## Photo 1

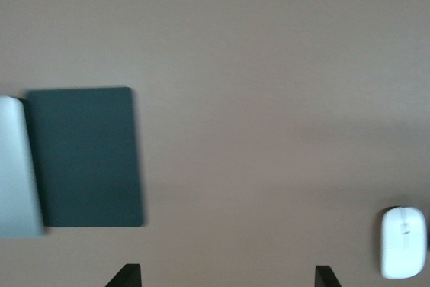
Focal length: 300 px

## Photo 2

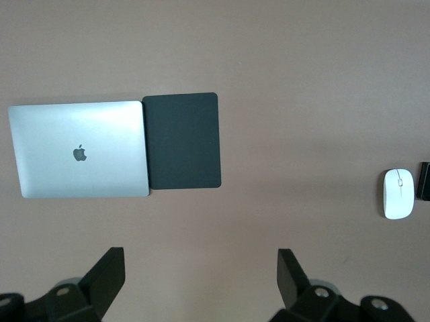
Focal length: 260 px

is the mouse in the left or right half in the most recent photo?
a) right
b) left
a
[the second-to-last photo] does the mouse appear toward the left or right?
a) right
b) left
a
